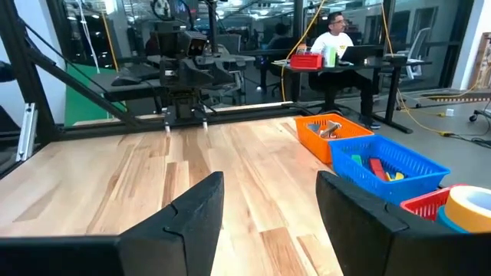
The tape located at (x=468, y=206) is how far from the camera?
I'd estimate 9.8 in.

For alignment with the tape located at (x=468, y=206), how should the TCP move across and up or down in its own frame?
It's 8.2 in to the right and 3.8 in down in the gripper's frame.

